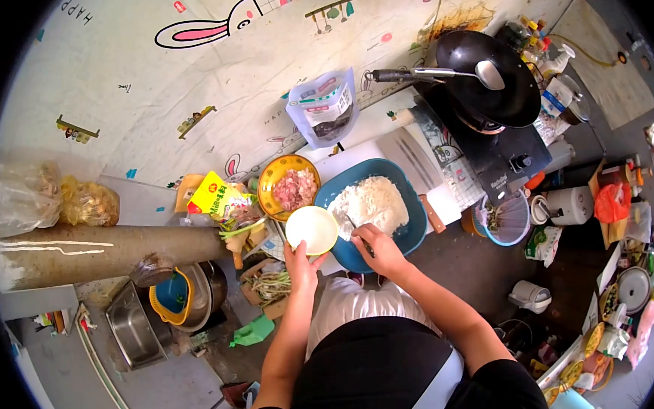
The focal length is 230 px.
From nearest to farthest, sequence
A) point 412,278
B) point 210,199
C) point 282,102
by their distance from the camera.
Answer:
point 412,278
point 282,102
point 210,199

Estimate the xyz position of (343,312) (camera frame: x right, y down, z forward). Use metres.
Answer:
(0.031, 0.210, 0.416)

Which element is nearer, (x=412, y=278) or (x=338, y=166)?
(x=412, y=278)

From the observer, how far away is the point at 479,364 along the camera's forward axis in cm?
20.1

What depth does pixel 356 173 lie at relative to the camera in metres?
0.608

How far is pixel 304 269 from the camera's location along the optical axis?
437 mm

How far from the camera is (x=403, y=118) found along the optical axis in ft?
2.183

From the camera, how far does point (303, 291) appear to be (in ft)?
1.356

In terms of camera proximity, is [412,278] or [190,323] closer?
[412,278]

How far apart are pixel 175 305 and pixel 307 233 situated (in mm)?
820

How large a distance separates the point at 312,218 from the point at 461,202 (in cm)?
44.2

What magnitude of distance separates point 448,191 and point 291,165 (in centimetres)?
46.6

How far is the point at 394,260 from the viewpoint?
426 mm

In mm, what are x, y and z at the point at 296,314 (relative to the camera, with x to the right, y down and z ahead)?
(-58, 202, 389)

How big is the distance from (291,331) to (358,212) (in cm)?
35.6

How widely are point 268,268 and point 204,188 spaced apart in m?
0.796

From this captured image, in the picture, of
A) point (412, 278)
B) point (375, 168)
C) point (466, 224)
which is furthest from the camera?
point (466, 224)

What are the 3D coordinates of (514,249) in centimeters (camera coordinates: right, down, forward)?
(117.6, 26.2, 107.3)

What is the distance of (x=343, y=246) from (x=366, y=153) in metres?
0.281

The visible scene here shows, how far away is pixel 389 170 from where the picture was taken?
0.582m

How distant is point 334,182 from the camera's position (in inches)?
23.71

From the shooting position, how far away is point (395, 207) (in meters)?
0.619

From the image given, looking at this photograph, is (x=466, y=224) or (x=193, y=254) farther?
(x=466, y=224)
